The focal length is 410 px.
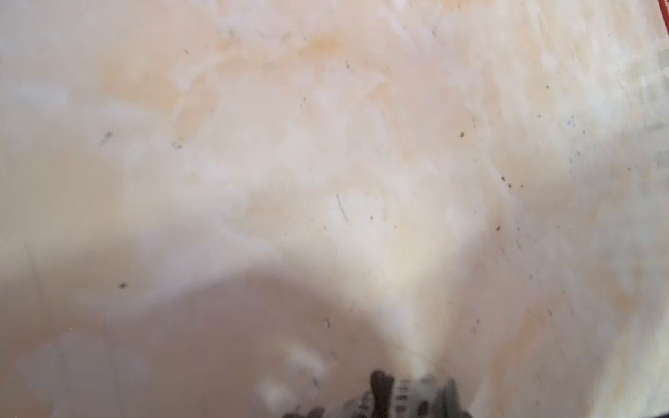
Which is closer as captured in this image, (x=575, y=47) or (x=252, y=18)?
(x=252, y=18)

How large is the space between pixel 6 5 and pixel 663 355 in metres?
0.34

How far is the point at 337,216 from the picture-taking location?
12.7cm

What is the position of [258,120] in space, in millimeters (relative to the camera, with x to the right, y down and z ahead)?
(-20, -23, 118)

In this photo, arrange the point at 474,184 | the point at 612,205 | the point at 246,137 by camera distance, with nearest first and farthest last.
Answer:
the point at 246,137
the point at 474,184
the point at 612,205

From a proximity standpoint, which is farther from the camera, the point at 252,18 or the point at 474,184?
the point at 474,184

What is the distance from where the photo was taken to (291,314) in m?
0.11

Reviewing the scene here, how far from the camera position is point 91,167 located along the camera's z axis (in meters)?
0.09

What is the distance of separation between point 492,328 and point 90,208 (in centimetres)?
13.7

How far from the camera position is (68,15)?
0.10 m

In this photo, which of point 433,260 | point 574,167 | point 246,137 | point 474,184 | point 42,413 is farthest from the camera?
point 574,167

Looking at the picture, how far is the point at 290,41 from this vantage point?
0.422 feet

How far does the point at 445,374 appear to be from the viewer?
14.0cm

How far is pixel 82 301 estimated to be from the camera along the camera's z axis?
89 millimetres

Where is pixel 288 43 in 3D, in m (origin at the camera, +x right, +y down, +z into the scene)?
(-0.013, -0.048, 0.128)

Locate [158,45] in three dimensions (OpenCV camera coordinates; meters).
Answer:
(-0.043, -0.038, 0.106)

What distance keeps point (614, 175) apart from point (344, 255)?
0.723 ft

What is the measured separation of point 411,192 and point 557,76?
5.85 inches

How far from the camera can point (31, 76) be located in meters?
0.09

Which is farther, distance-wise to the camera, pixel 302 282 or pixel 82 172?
pixel 302 282

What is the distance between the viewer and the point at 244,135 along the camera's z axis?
11.5 centimetres

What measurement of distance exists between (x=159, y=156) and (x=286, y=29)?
5.5 cm

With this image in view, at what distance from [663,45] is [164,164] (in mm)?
468
